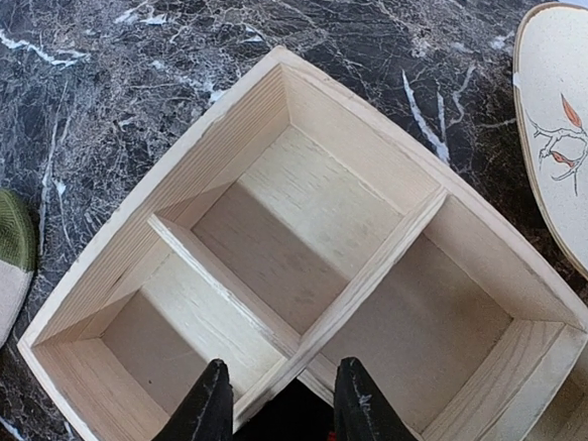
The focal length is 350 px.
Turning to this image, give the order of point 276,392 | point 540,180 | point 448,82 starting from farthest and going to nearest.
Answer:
point 448,82
point 540,180
point 276,392

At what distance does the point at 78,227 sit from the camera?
0.543 feet

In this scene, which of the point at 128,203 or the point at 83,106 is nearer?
the point at 128,203

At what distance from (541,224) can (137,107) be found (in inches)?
9.12

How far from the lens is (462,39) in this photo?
0.174m

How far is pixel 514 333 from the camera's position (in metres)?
0.131

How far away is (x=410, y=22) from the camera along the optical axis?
178 millimetres

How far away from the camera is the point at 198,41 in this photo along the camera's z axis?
0.183 meters

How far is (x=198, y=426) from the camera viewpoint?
0.209 feet

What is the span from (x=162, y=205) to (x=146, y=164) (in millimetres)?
60

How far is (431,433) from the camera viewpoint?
127mm

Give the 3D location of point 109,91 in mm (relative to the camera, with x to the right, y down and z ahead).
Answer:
(-113, -79, 181)

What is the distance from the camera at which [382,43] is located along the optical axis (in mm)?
175

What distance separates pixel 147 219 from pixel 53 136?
126 mm

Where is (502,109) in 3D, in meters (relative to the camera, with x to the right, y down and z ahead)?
(0.118, -0.062, 0.164)

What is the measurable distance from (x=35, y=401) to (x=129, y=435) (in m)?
0.100

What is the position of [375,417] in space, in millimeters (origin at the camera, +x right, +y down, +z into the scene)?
(18, 43, 66)

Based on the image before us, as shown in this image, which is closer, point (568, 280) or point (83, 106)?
point (568, 280)

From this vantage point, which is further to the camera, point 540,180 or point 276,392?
point 540,180

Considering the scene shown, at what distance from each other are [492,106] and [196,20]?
0.606 feet

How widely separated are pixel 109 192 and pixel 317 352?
0.139 m

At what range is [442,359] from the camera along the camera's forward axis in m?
0.140

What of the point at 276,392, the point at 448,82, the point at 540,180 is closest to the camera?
the point at 276,392
